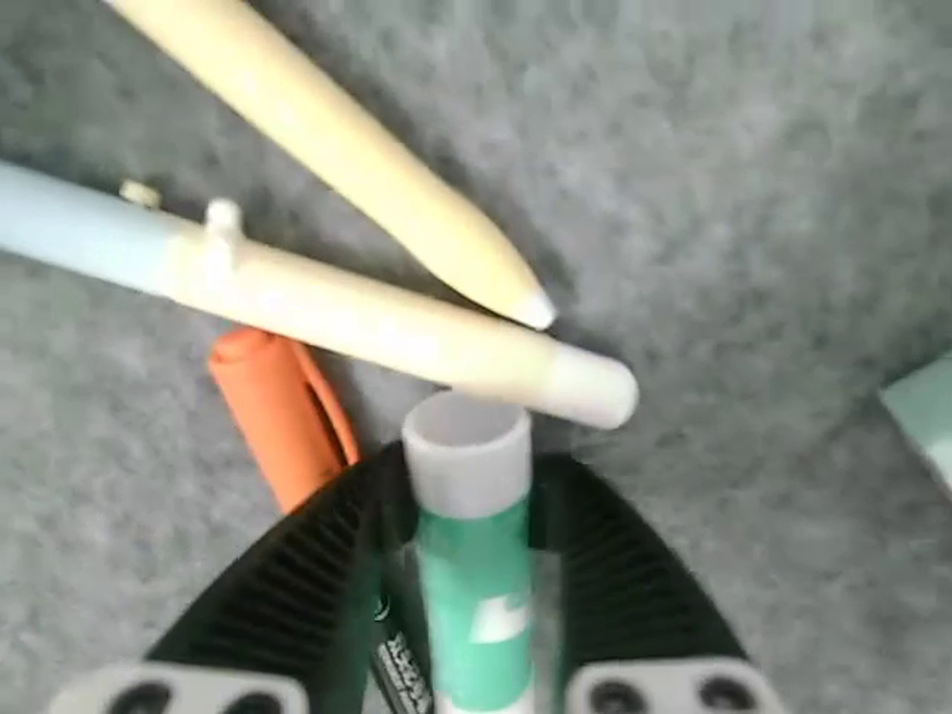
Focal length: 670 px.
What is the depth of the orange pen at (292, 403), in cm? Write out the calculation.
Actual span ≈ 1.7 cm
Endpoints: (242, 430), (330, 384)
Span in pixels = √((330 - 242)² + (430 - 384)²) = 99 px
Depth = focal length · actual span / span in pixels = 670 · 1.7 / 99 = 11.5 cm
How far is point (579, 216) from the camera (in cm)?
10.5
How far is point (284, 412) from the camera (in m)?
0.114
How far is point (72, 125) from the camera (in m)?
0.105
